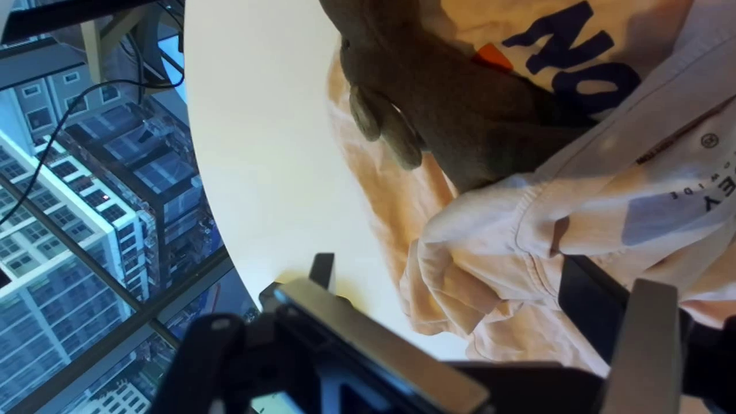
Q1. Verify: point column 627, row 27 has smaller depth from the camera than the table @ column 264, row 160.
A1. Yes

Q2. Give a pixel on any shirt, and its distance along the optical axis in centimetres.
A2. column 397, row 213, 33.0 centimetres

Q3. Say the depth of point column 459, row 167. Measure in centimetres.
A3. 22.4

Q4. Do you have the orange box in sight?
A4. No

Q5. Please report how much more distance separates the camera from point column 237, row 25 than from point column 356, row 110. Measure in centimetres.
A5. 7.3

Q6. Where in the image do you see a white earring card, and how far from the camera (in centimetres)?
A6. White earring card not found

